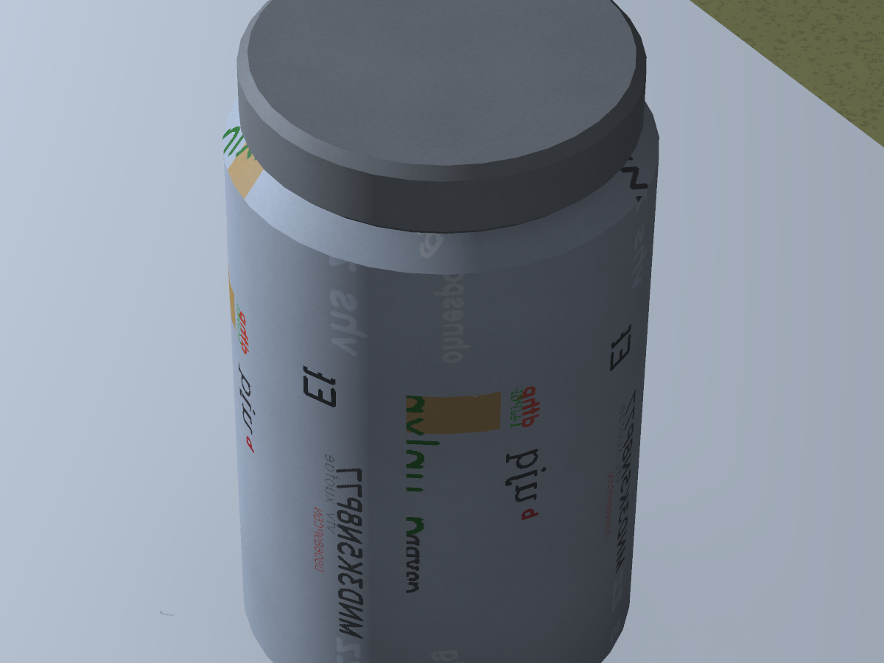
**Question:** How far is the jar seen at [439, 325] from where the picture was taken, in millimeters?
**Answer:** 556

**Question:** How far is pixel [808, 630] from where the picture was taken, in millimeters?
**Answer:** 652

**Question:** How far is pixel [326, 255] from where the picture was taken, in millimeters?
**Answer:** 552

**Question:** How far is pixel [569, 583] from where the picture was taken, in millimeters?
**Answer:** 610

